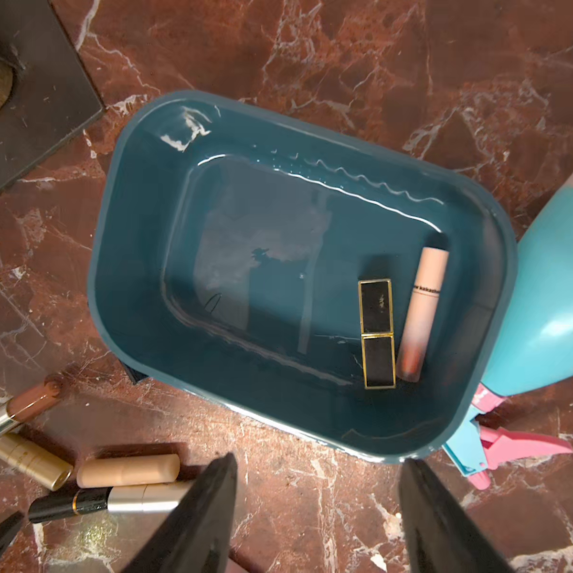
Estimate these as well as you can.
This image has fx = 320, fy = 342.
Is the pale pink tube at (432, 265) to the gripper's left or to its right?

Right.

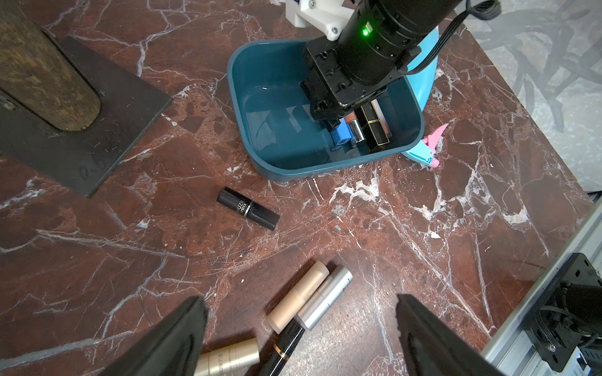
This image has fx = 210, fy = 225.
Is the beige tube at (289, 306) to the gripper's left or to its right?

Left.

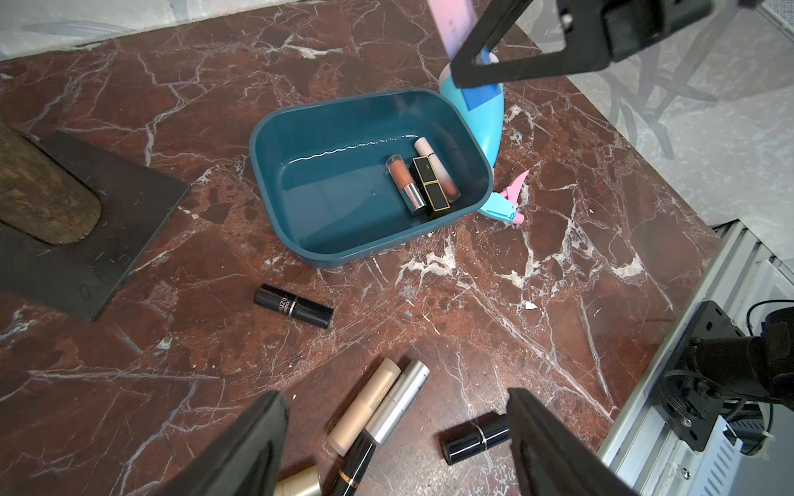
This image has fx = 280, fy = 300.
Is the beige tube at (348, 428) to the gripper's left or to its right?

Left.

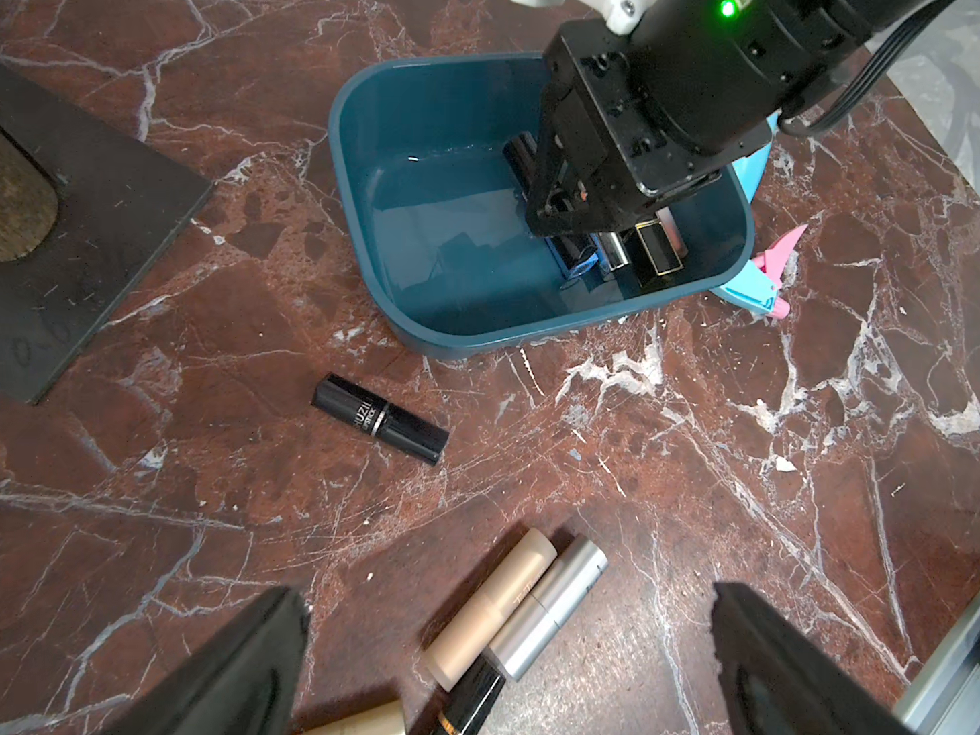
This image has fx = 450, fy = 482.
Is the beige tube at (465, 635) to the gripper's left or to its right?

Left.

